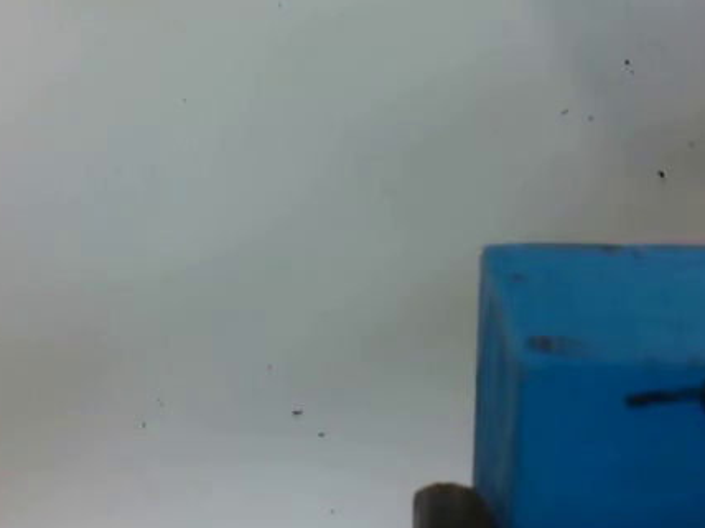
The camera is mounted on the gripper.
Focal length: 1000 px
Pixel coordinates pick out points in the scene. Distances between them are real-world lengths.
Point (119, 444) lies at a distance from point (137, 492) of about 1.6 cm.
The estimated depth of point (137, 492) from the camera is 31.7 cm.
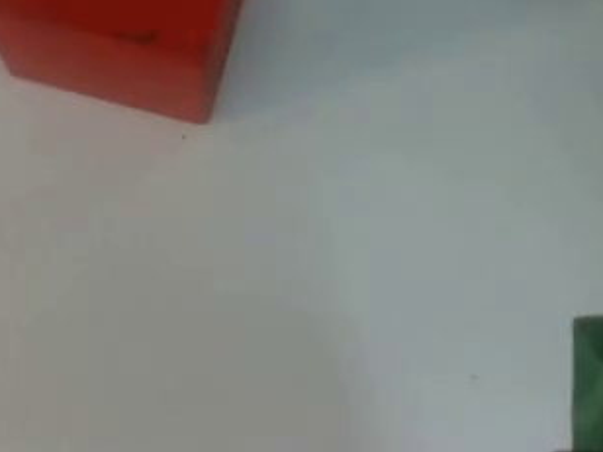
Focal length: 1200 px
Point (185, 392) lies at a distance from point (114, 69) of about 7.9 cm.
The estimated depth of point (445, 206) from the camera is 30.8 cm.
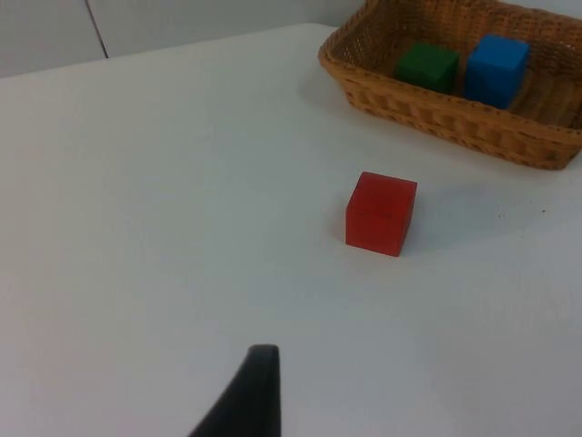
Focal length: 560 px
Point (17, 137) lies at a distance from point (233, 88) of about 25.0 cm.
The estimated depth of point (439, 196) from the camera is 53.7 cm.
